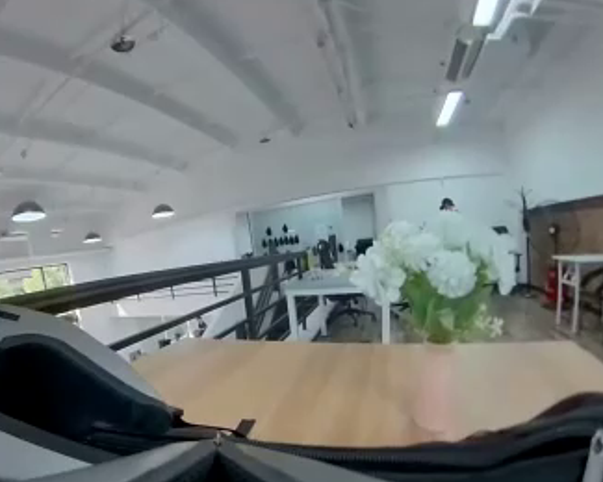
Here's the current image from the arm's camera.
<question>How far are the spot at pixel (x=86, y=423) and the spot at pixel (x=136, y=243) from each other?
(A) 2.1 metres
(B) 11.0 metres
(C) 6.3 metres
(D) 3.6 metres</question>
<answer>C</answer>
<question>camera to the spot at pixel (x=86, y=423) distance pls
No need to be exact.</question>
<answer>0.1 metres.</answer>
<question>I want to know how far the spot at pixel (x=143, y=264) is from the camera.
(A) 5.3 metres
(B) 2.7 metres</question>
<answer>A</answer>
